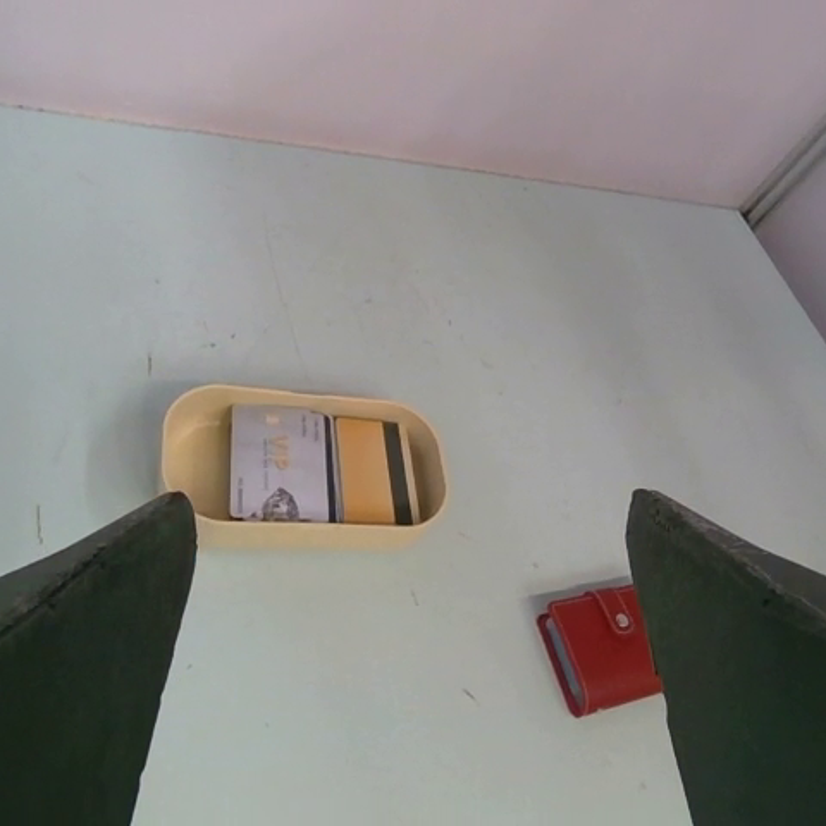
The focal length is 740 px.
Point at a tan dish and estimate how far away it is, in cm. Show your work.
Pixel: (197, 420)
Edge pixels: (162, 465), (443, 469)
Size in the image = √((443 - 162)² + (469 - 465)²) = 281 px
Physical size ≈ 18.8 cm
Distance = focal length · physical size / size in the image = 740 · 18.8 / 281 = 49.5 cm
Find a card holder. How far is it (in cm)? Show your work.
Pixel: (592, 628)
Edge pixels: (581, 594), (614, 705)
Size in the image = √((614 - 581)² + (705 - 594)²) = 116 px
Physical size ≈ 7.5 cm
Distance = focal length · physical size / size in the image = 740 · 7.5 / 116 = 47.8 cm
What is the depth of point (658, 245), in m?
0.859
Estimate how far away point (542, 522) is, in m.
0.576
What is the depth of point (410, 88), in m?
0.722
